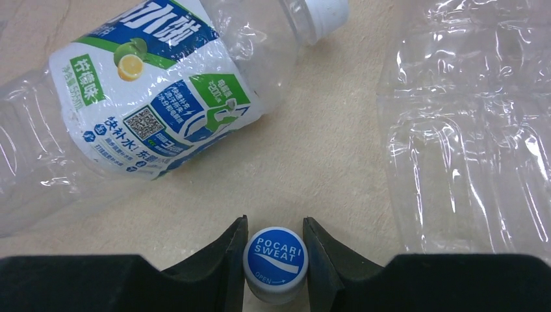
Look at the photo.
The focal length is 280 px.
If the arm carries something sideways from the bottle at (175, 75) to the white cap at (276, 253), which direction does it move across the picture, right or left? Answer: right
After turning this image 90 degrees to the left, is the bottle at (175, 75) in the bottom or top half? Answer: bottom
